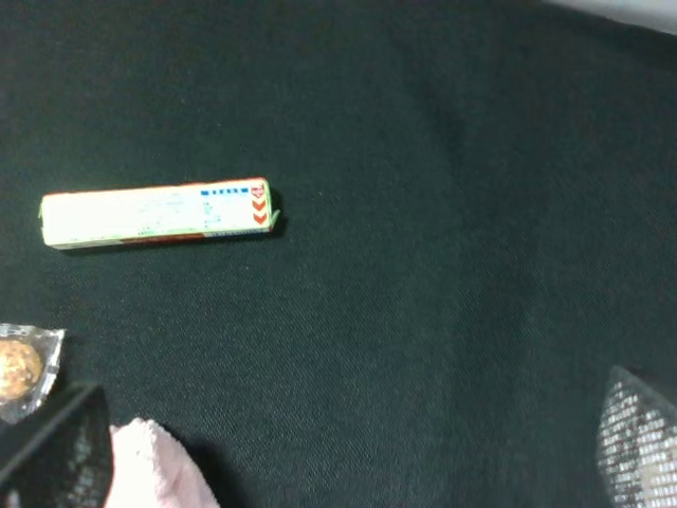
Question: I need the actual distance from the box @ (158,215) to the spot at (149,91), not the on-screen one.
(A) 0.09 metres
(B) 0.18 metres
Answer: A

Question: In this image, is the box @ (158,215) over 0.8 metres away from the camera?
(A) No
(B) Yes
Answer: A

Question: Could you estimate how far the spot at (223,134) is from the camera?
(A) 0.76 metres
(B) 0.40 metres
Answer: B

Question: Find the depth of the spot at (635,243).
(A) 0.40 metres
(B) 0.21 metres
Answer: A

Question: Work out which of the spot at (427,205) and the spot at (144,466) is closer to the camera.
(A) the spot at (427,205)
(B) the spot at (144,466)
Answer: B

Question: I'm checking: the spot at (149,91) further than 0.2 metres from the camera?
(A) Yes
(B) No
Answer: A

